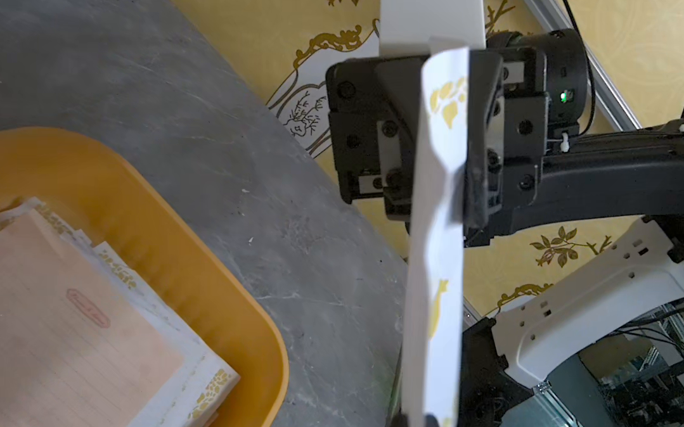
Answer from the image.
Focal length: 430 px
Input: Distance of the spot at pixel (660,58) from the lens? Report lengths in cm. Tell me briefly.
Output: Close to 55 centimetres.
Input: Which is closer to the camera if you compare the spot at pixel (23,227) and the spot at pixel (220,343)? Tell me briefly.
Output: That's the spot at pixel (23,227).
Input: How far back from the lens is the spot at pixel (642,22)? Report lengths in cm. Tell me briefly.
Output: Depth: 54 centimetres.
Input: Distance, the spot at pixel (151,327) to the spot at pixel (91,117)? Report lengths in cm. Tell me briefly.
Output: I'd say 21 centimetres.
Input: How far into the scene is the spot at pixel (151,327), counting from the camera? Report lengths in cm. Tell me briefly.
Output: Estimated at 34 centimetres.
